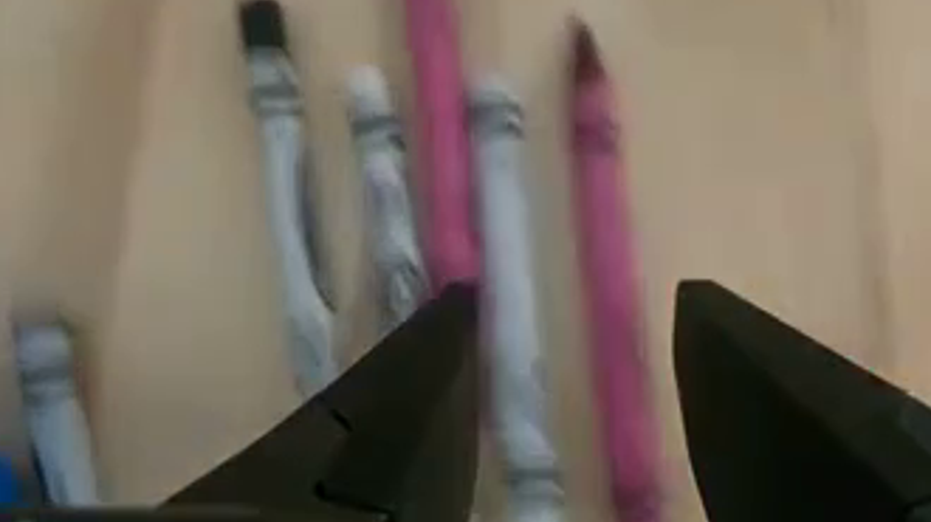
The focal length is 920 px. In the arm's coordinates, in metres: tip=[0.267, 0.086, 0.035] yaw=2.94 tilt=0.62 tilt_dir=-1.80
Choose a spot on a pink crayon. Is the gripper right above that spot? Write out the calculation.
Pink crayon: at (599, 181)
Going straight down, the gripper lands at: (558, 338)
Error right in the picture ≈ 0.007 m
Error up in the picture ≈ 0.026 m
Picture right, in the arm's axes = (cos(yaw), sin(yaw)) = (cos(2.94), sin(2.94)) = (-0.980, 0.200)
Picture up, in the arm's axes = (-sin(yaw), cos(yaw)) = (-0.200, -0.980)
Move = error right * picture right + error up * picture up = 0.007 * (-0.980, 0.200) + 0.026 * (-0.200, -0.980) = (-0.012, -0.024) m
Target = tip + move = (0.267, 0.086) + (-0.012, -0.024) = (0.255, 0.062) m
Distance to move = sqrt((-0.012)^2 + (-0.024)^2) = 0.027 m
Lined up (within 0.02 m)? 0.027 >= 0.02, so no
